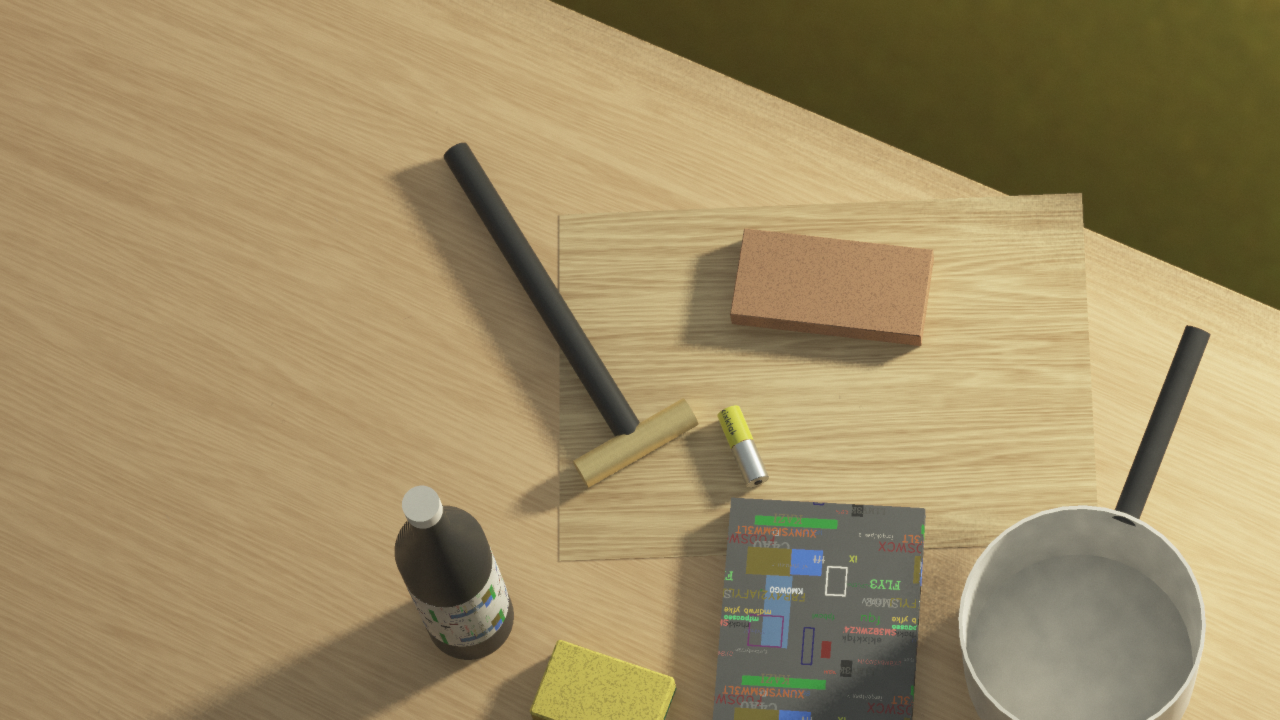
I want to know how far the point at (895, 293) is from the camera.
344 cm
What is the depth value of the box at (832, 287)?
345 cm
Estimate the camera's range to the point at (812, 318).
344 cm
I'd like to know the distance between the bottle at (452, 577) and the hammer at (569, 335).
33 cm
Distance between the point at (829, 274) and the point at (745, 510) please
23 cm
How far into the scene is the hammer at (569, 335), counting from the camera?
346 cm
